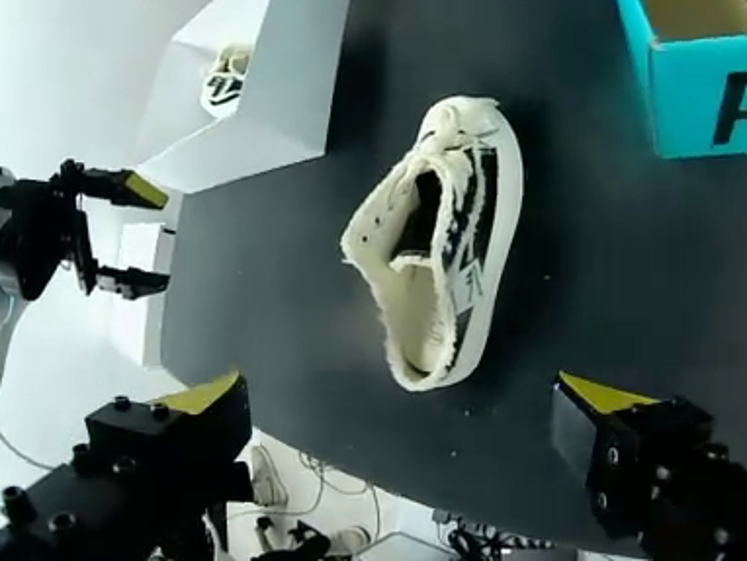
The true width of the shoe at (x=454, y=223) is 13 cm.
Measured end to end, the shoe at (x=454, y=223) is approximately 24 cm.
